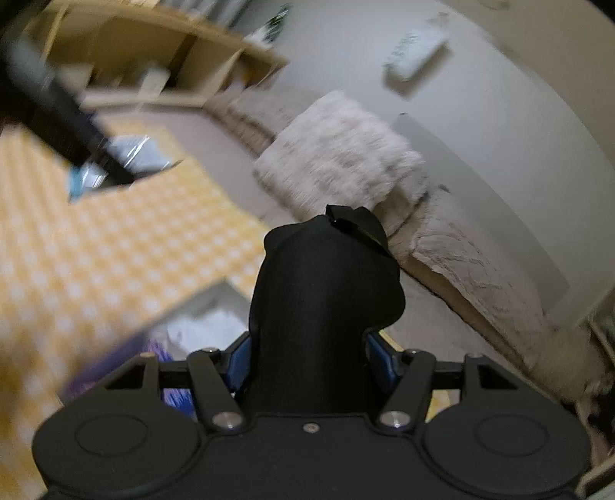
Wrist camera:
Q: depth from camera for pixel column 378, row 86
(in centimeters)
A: 101.5 centimeters
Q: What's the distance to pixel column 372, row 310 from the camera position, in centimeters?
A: 14.2 centimeters
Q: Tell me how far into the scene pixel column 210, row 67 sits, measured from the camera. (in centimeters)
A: 84.7 centimeters
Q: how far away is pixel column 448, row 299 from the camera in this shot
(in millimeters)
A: 873 millimeters
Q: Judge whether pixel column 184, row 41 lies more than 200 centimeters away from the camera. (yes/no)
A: No
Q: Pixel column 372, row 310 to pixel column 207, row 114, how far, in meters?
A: 1.044 meters
